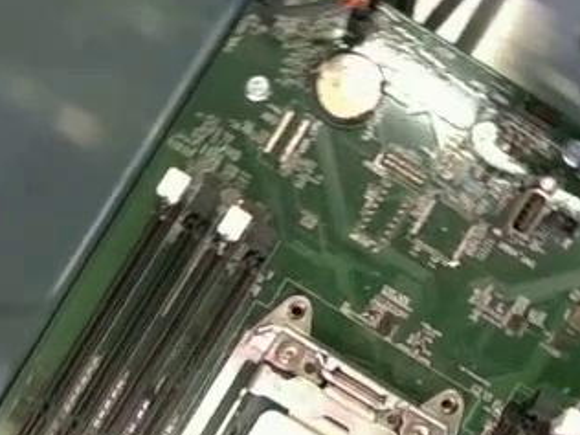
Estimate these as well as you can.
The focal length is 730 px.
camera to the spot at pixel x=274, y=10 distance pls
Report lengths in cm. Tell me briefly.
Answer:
23.5 centimeters.
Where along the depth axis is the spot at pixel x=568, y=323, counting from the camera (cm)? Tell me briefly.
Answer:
Somewhere near 22.7 centimeters.
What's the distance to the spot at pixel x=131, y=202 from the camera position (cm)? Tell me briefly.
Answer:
The depth is 22.8 centimeters.
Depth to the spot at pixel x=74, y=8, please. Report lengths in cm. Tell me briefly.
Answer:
The depth is 13.3 centimeters.
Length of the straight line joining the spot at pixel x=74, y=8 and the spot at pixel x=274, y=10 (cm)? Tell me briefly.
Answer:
~11.0 centimeters
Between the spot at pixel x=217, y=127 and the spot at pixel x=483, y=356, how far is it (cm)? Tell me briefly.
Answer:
I'd say 11.0 centimeters.
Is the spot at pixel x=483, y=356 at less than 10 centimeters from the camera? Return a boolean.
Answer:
false
